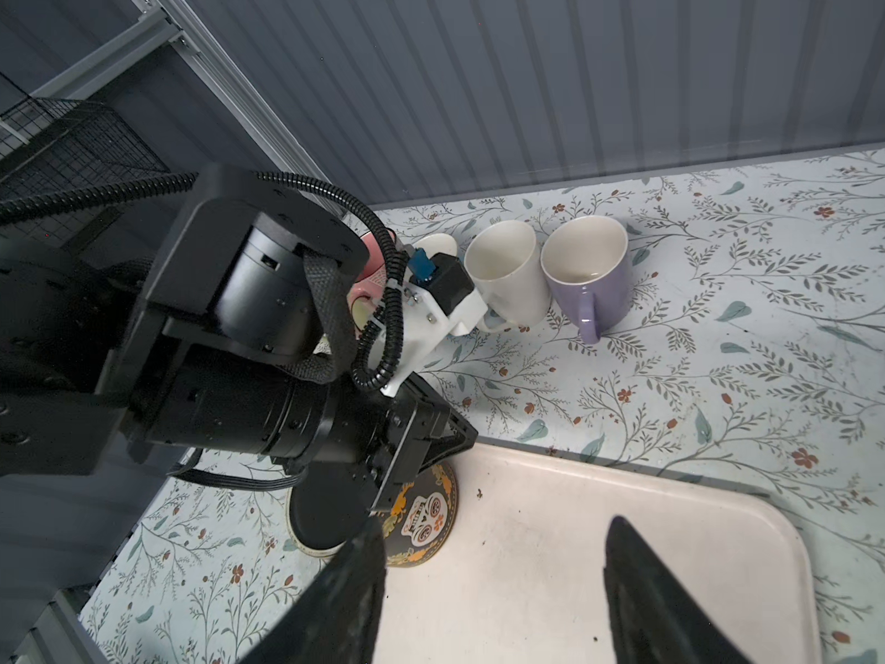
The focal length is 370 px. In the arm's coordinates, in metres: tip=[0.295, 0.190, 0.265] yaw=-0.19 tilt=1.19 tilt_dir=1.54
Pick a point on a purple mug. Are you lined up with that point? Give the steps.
Purple mug: at (586, 264)
Where the gripper would land if it went straight down: (620, 611)
Error right in the image ~ 0.032 m (measured parallel to the ground, though from here the point appears left of the landing spot)
Error up in the image ~ 0.310 m
Image right, in the arm's axes = (cos(yaw), sin(yaw)) = (cos(-0.19), sin(-0.19)) = (0.982, -0.189)
Image up, in the arm's axes = (-sin(yaw), cos(yaw)) = (0.189, 0.982)
Move = error right * image right + error up * image up = 0.032 * (0.982, -0.189) + 0.310 * (0.189, 0.982) = (0.090, 0.298) m
Goal = tip + move = (0.295, 0.190) + (0.090, 0.298) = (0.385, 0.488) m
Distance to move = sqrt(0.090**2 + 0.298**2) = 0.311 m
Lined up (within 0.02 m)? 0.311 >= 0.02, so no
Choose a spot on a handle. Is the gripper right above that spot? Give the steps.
Handle: at (586, 302)
Where the gripper would land if it went straight down: (620, 611)
Error right in the image ~ 0.026 m (measured parallel to the ground, though from here the point appears left of the landing spot)
Error up in the image ~ 0.215 m
Image right, in the arm's axes = (cos(yaw), sin(yaw)) = (cos(-0.19), sin(-0.19)) = (0.982, -0.189)
Image up, in the arm's axes = (-sin(yaw), cos(yaw)) = (0.189, 0.982)
Move = error right * image right + error up * image up = 0.026 * (0.982, -0.189) + 0.215 * (0.189, 0.982) = (0.066, 0.206) m
Goal = tip + move = (0.295, 0.190) + (0.066, 0.206) = (0.361, 0.396) m
Distance to move = sqrt(0.066**2 + 0.206**2) = 0.216 m
Lined up (within 0.02 m)? 0.216 >= 0.02, so no
